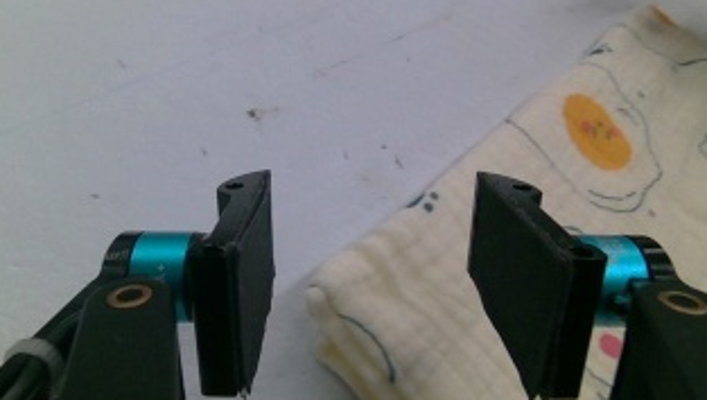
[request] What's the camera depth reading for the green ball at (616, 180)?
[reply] I can't answer that: there isn't a green ball in the photo.
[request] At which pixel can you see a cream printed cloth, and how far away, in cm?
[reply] (635, 211), 20.6 cm
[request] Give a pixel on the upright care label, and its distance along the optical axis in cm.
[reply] I can't see the upright care label here.
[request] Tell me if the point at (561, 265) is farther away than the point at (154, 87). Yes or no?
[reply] no
